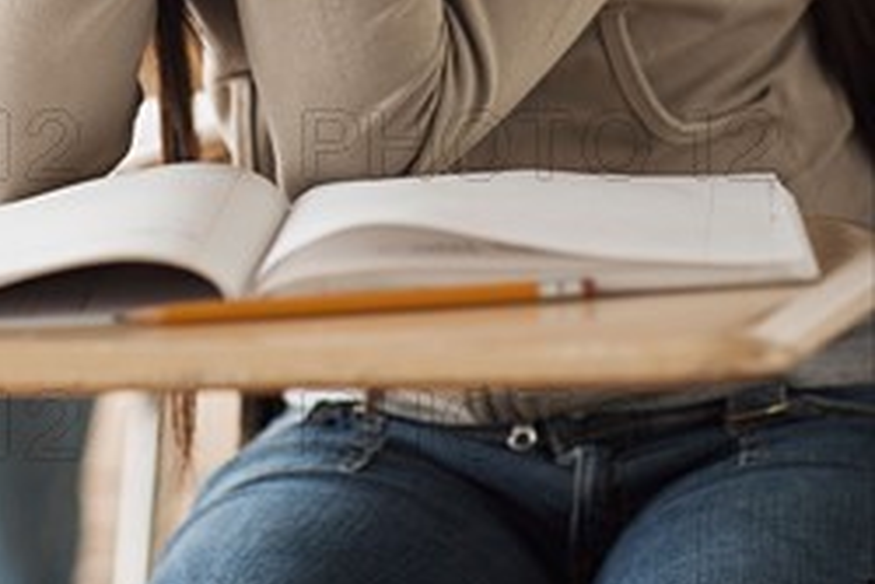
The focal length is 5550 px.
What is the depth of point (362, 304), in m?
1.771
